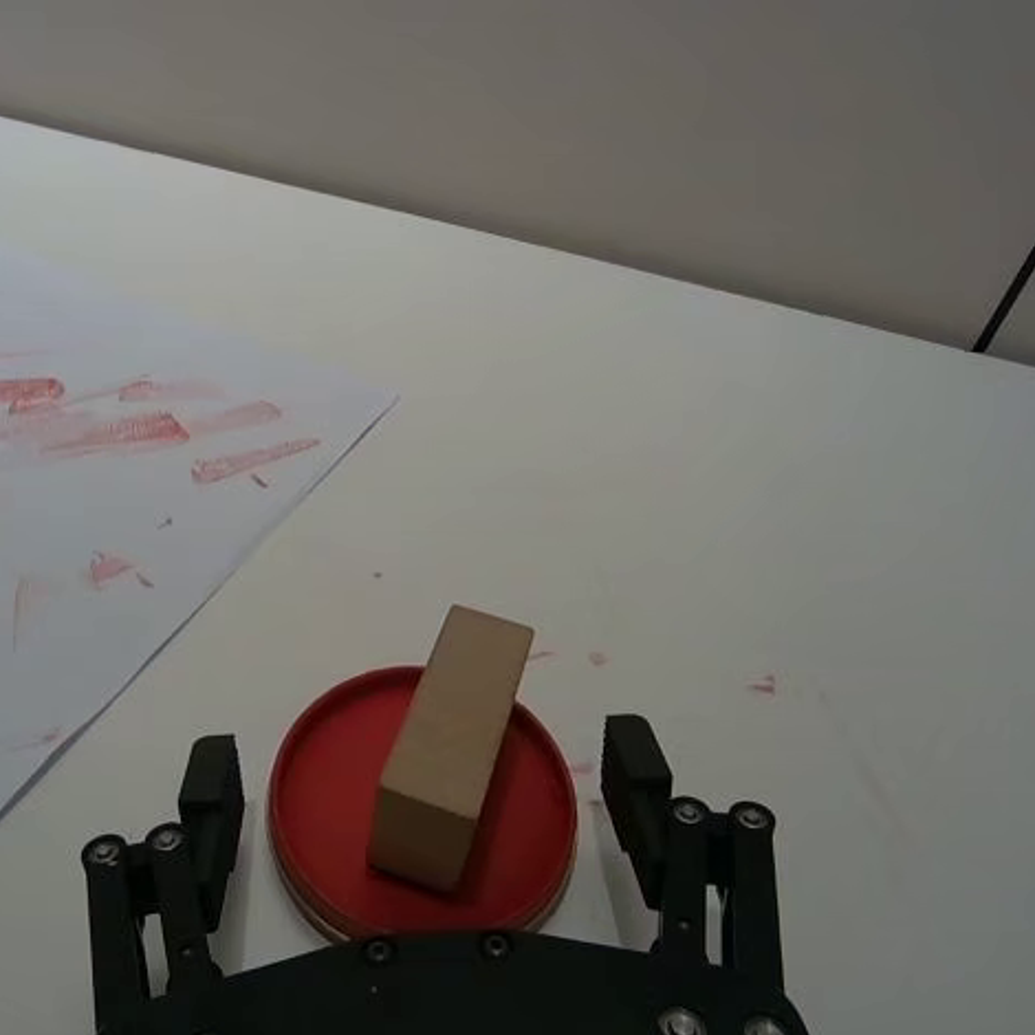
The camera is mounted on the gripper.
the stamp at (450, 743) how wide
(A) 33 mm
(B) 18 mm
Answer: B
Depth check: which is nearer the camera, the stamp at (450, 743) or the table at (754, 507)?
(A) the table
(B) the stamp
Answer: B
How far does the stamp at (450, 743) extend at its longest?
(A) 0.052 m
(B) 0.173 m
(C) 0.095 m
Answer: A
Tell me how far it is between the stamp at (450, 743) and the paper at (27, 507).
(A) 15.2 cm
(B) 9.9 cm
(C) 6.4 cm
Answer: A
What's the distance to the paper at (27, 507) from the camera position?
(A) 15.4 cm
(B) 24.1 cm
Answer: B
